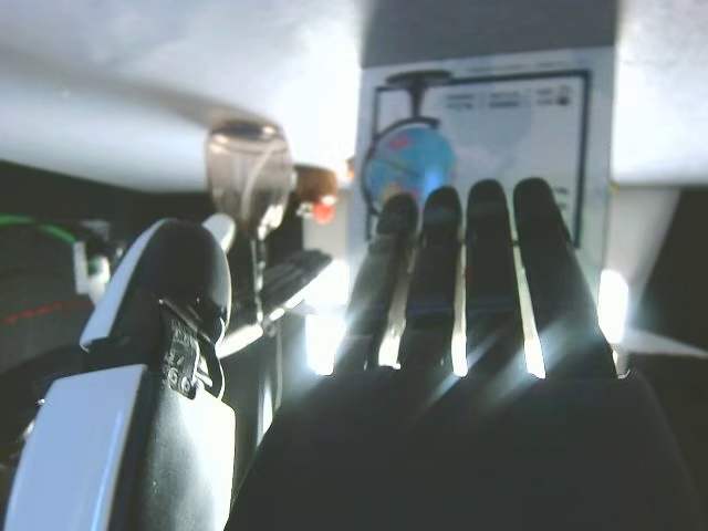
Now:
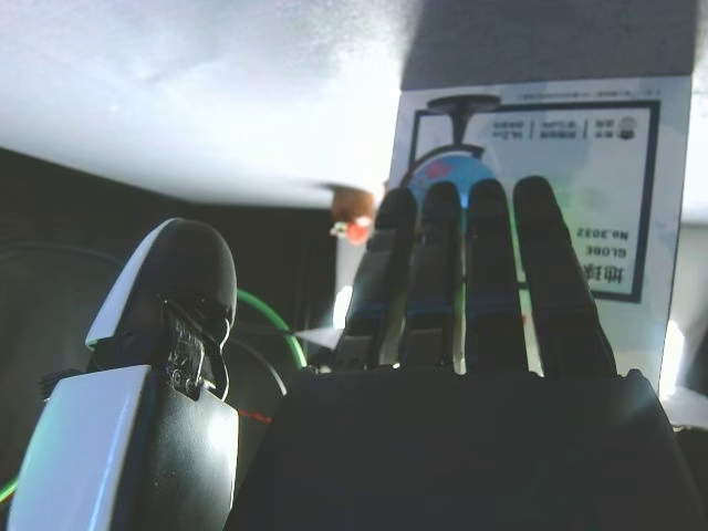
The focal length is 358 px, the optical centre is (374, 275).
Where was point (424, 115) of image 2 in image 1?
[383, 91]
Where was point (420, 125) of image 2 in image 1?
[380, 100]
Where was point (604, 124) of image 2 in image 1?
[544, 92]
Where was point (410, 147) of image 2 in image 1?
[372, 122]
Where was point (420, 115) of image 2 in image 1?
[380, 91]
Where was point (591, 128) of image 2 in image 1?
[533, 97]
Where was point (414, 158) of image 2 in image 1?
[376, 132]
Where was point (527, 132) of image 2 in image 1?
[477, 102]
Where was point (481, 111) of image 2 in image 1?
[436, 85]
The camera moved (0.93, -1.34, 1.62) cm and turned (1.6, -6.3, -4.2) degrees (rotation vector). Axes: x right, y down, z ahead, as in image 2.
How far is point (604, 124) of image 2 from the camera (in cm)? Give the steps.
Same point in image 1: (544, 92)
Lens distortion: small
Without the rotation = (544, 92) rotated by (-1.6, 6.3, 4.2) degrees = (606, 108)
Shift in y = 108 − 124 = -16 px
Pixels from centre = 108 − 275 = -167 px
Depth = (focal length × move down − pixels from centre × move ahead) / shift = (358 × (-1.34) − (-167) × 1.62) / (-16) = (-479.72 − (-270.54)) / (-16) = -209.18 / (-16) = 13.1 cm
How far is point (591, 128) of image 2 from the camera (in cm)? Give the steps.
Same point in image 1: (533, 97)
Lens distortion: small
Without the rotation = (533, 97) rotated by (-1.6, 6.3, 4.2) degrees = (593, 113)
Shift in y = 113 − 128 = -15 px
Pixels from centre = 113 − 275 = -162 px
Depth = (focal length × move down − pixels from centre × move ahead) / shift = (358 × (-1.34) − (-162) × 1.62) / (-15) = (-479.72 − (-262.44)) / (-15) = -217.28 / (-15) = 14.5 cm
